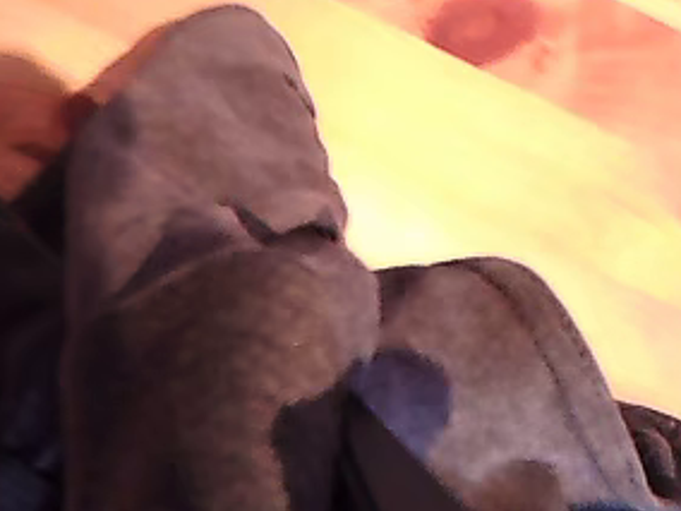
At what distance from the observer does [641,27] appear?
0.388m

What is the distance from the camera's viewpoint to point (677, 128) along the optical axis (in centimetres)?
38.5

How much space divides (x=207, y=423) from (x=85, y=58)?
0.827ft

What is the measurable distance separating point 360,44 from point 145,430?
262 millimetres

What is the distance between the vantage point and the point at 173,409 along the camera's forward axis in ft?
0.394

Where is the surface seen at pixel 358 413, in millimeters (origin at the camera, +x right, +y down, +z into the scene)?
(2, 18, 124)

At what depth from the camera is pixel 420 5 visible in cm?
37.1

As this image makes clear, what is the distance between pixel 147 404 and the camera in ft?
0.407

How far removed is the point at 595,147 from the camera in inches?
14.87

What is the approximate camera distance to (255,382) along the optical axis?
0.119 m

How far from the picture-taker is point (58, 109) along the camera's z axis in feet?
1.118

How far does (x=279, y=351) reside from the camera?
123mm

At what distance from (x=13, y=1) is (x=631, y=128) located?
21.3cm

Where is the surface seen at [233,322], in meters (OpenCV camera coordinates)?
(-0.012, 0.008, 0.127)

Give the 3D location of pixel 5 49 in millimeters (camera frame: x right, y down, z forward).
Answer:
(-106, -65, 340)

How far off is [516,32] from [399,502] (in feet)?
0.980

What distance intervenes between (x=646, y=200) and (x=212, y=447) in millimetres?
295
